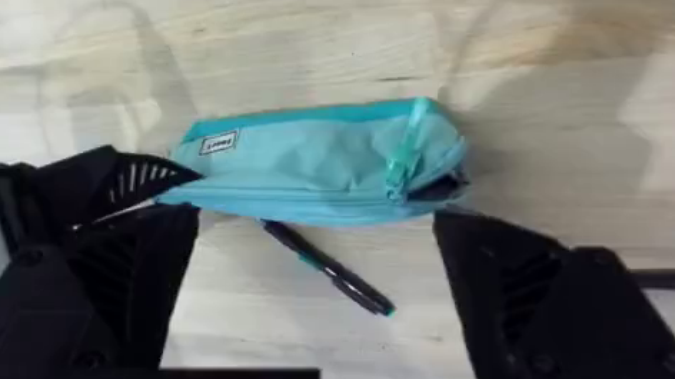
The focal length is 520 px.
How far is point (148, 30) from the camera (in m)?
0.47
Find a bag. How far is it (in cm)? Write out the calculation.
Pixel: (345, 165)
Opposite edges: (196, 180), (463, 154)
Size in the image = sqrt((463 - 196)^2 + (180 - 154)^2) = 268 px
Physical size: about 18.3 cm
Distance from the camera = focal length * physical size / size in the image = 520 * 18.3 / 268 = 35.5 cm
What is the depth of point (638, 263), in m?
0.36
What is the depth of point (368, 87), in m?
0.40
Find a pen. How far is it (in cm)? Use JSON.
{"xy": [349, 282], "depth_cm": 43.4}
